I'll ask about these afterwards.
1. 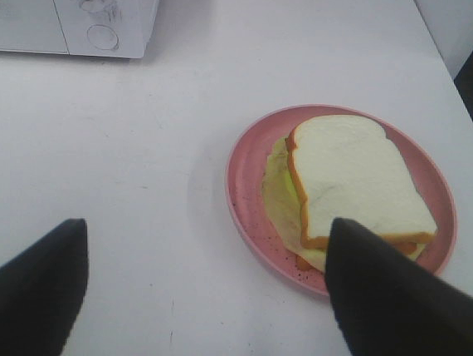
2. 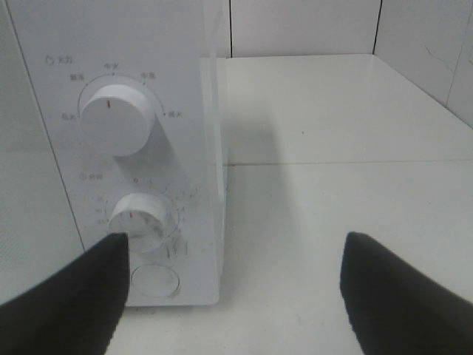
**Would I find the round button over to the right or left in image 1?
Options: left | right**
left

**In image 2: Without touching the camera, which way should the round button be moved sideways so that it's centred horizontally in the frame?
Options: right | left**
right

